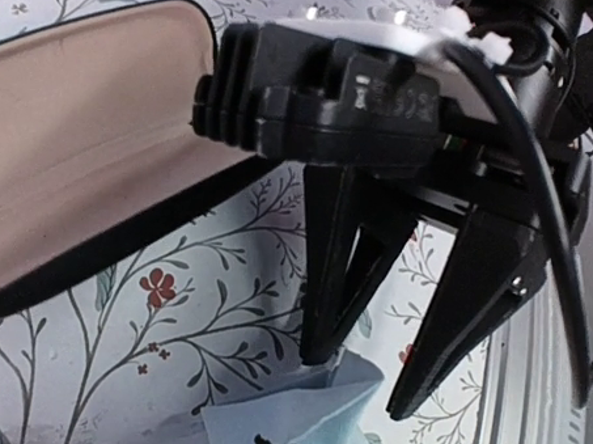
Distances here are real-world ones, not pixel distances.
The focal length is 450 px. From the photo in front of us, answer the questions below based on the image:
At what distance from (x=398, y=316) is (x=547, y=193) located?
0.500 feet

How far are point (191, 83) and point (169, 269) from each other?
89 millimetres

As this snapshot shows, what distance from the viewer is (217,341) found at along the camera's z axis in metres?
0.17

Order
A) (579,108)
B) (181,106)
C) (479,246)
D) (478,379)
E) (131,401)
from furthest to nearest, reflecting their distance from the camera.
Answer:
(579,108) → (478,379) → (181,106) → (131,401) → (479,246)

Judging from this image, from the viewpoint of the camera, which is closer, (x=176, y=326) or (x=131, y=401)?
(x=131, y=401)

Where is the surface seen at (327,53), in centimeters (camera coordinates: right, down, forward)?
(0.6, -2.9, 7.3)

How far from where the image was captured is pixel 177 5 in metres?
0.18

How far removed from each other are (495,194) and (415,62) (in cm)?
5.8

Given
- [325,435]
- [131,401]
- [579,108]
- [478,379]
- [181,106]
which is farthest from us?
[579,108]

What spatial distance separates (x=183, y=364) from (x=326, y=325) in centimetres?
5.7

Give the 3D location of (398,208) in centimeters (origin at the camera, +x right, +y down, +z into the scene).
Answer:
(4.3, -0.6, 18.3)

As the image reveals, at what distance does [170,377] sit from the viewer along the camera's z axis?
156 mm

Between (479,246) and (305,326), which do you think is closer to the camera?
(479,246)

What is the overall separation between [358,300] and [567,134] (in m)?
0.34

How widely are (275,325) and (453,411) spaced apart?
11.3cm

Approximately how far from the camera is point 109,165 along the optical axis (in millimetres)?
182

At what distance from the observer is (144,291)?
16.7 cm

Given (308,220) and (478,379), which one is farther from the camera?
(478,379)

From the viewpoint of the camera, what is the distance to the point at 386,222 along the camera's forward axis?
0.586 ft

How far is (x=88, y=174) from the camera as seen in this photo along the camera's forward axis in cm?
17.5

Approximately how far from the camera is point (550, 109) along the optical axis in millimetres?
142

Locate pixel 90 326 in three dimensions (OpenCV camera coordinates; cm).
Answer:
(-7.6, 3.8, 15.0)

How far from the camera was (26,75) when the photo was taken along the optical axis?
0.14 meters
